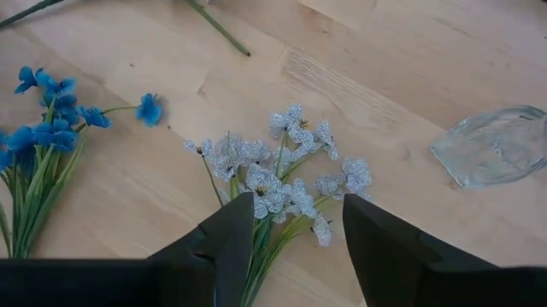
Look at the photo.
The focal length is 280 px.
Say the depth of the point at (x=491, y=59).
10.9 in
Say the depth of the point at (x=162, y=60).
11.8 in
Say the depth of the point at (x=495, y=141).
9.9 in
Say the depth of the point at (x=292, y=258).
10.8 in
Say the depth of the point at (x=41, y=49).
12.4 in
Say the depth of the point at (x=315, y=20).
11.5 in
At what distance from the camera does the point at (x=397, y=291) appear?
2.7 in
